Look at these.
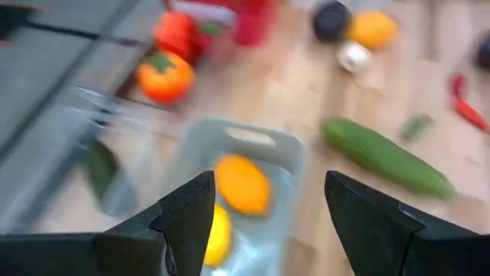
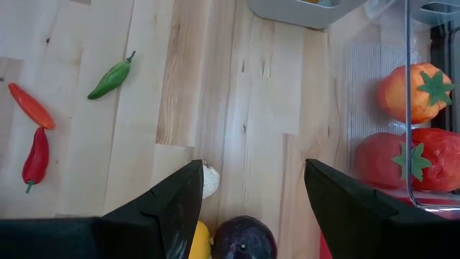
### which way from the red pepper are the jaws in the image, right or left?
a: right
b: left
a: right

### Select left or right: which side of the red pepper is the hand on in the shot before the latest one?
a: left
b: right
a: left

